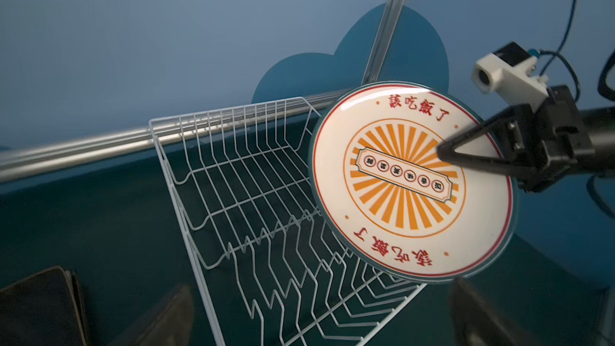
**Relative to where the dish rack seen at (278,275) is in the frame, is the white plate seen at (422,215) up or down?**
Up.

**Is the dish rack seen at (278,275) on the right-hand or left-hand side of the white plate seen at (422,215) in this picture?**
Left.

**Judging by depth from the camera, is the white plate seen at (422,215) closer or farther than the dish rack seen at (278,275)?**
Closer.

